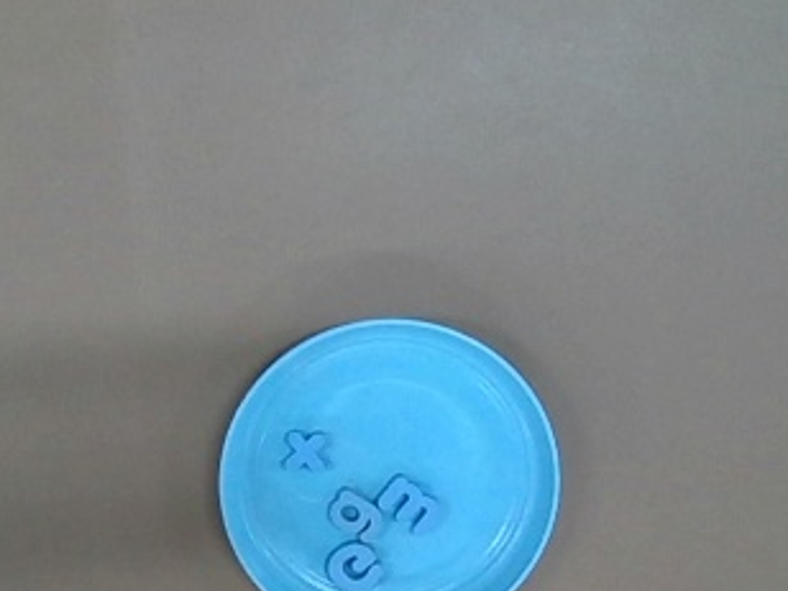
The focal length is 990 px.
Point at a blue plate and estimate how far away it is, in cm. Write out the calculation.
Location: (387, 459)
Opposite edges: (221, 482), (559, 482)
Size in pixels = 559 - 221 = 338 px
Physical size ≈ 19.7 cm
Depth = focal length × physical size / size in pixels = 990 × 19.7 / 338 = 57.7 cm
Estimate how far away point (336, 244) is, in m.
0.569
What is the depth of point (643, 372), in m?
0.581
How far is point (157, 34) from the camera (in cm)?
54.4
